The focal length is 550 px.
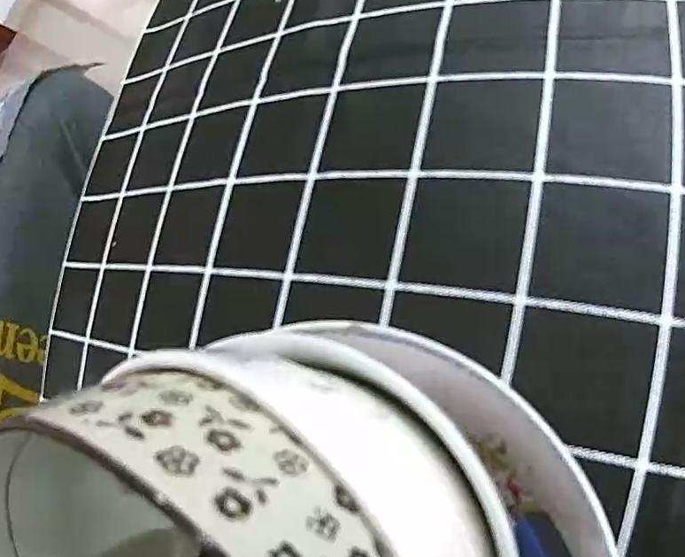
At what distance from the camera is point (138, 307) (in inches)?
11.34

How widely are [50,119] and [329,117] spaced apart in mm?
468

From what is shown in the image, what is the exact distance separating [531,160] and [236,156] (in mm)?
151

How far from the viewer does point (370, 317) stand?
20.9 cm

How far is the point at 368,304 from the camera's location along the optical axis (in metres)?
0.21

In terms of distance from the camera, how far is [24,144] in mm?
535

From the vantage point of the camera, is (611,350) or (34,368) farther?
(34,368)

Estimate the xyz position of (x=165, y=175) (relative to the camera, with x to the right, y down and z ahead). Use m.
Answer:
(-0.104, -0.063, 0.306)

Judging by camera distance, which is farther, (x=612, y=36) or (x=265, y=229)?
(x=265, y=229)

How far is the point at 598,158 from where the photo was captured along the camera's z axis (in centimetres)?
17.8

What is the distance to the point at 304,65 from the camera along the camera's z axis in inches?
10.57

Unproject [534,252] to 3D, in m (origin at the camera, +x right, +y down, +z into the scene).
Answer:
(0.067, -0.010, 0.182)

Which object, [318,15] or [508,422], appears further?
[318,15]

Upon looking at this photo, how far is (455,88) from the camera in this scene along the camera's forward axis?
0.712 feet

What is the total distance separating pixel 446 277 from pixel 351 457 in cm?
12.5

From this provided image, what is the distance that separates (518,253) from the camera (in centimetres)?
18.4

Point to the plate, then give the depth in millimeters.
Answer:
[552,484], 118 millimeters

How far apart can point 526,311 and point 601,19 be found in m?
0.13
